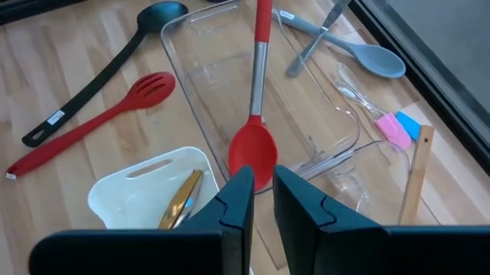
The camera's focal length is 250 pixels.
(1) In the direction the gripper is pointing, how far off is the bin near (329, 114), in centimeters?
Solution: around 29.9 cm
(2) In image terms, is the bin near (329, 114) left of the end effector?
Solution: no
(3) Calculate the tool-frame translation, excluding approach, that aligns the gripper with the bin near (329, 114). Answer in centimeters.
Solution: 12.9 cm to the right / 5.6 cm down
